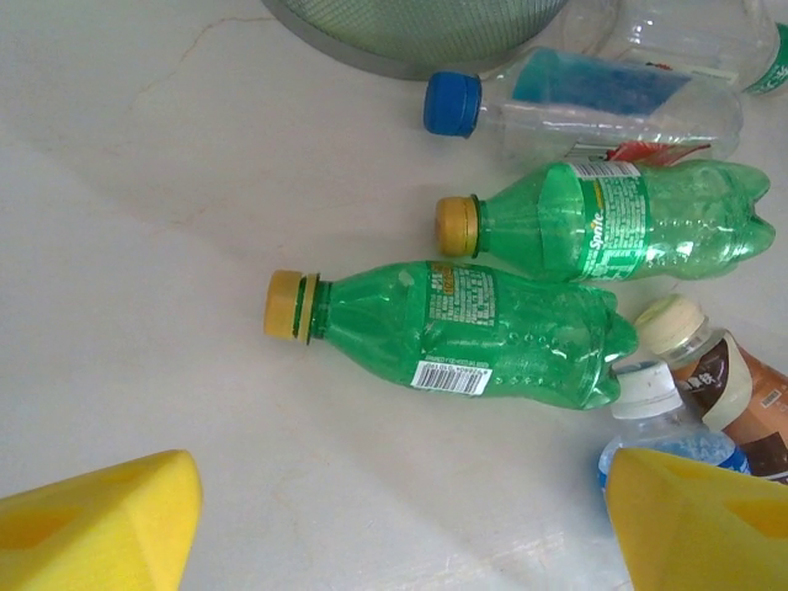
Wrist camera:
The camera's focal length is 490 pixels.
Query: To protect a centred gripper from the Fiji bottle located at column 554, row 105, on which side should a bumper pad go, left or right?
Result: right
Query: Where should a robot be, left or right of the latter bottle located at column 734, row 390, to push it away from the side edge of the picture it's nearest?
Result: right
Query: Sweeping your eyes across from the right edge, would the Fiji bottle located at column 554, row 105 be seen before or after the midpoint?
Result: before
Query: Approaching the latter bottle located at column 734, row 390 to sweep it apart from the yellow cap located at column 456, row 212: come at it from the left or right, in camera terms?
Result: left
